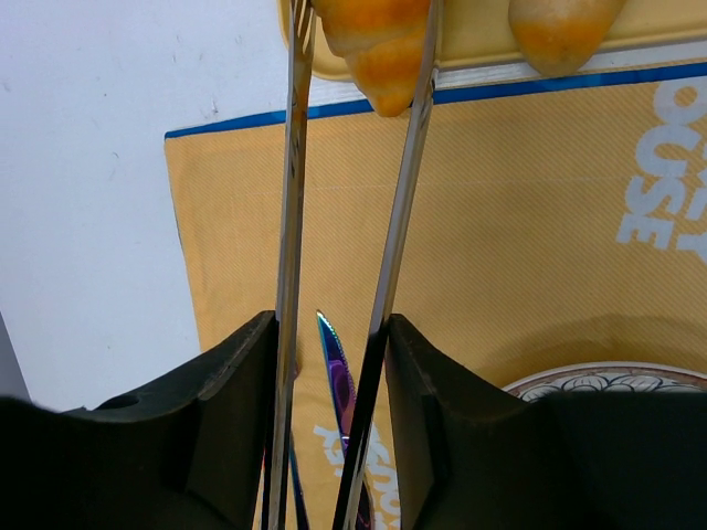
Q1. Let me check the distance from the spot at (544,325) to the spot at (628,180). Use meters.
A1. ~0.092 m.

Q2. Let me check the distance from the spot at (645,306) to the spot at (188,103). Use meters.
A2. ~0.310 m.

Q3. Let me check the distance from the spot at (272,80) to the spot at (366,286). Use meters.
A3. ~0.144 m.

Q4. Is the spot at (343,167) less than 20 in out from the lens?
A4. Yep.

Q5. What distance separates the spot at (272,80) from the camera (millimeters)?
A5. ~269 mm.

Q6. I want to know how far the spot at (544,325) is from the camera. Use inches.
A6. ~10.2 in.

